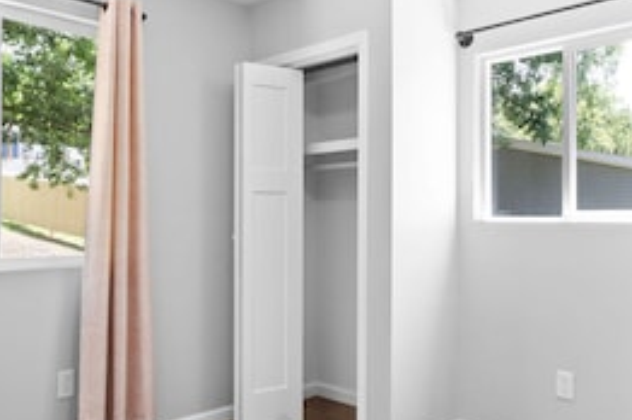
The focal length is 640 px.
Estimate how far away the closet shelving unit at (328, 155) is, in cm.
400.4
